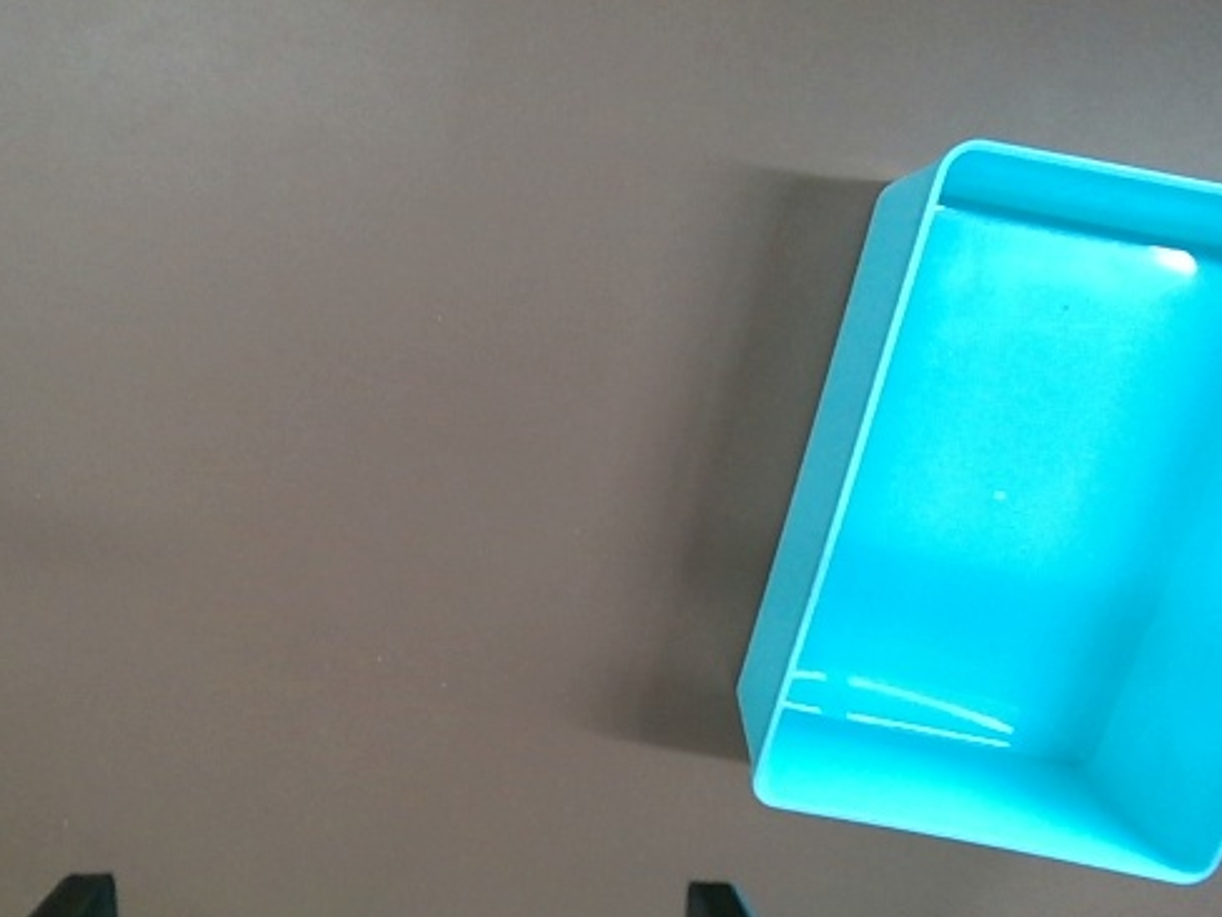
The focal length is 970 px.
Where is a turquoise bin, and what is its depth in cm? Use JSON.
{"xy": [1010, 647], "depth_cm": 56.7}
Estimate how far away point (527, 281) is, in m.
0.523
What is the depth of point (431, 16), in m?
0.487
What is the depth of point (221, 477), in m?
0.565
